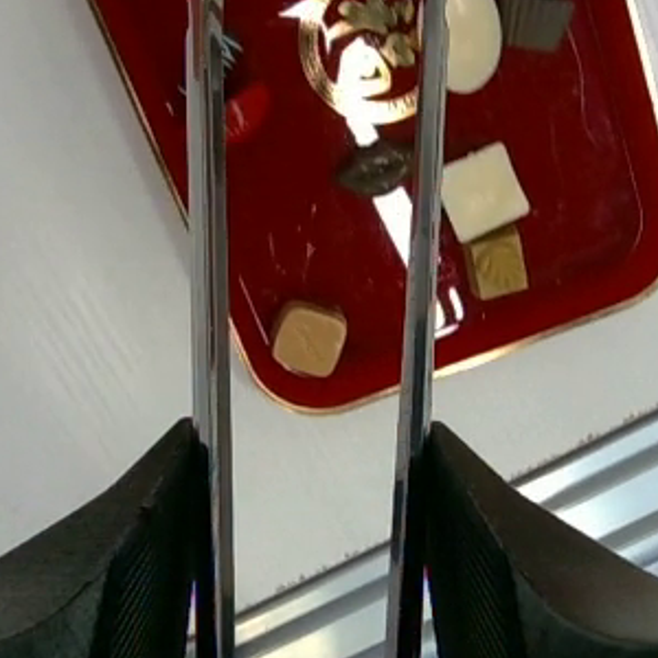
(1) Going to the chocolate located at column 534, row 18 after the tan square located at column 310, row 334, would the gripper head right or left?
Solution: right
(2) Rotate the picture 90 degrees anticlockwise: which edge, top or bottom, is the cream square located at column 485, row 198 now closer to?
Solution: top
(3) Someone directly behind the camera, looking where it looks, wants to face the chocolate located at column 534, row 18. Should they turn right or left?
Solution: right
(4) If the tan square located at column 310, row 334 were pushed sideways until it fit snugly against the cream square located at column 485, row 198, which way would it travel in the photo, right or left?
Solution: right
